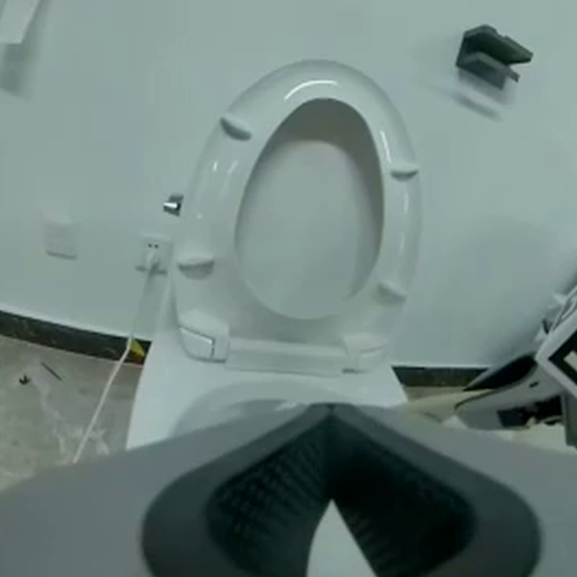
Depth to the white toilet seat at (x=237, y=328), please. I need it in mm. Leave out the unit. 453
Width of the white toilet seat at (x=237, y=328) please. I need it in mm. Leave out the unit. 343
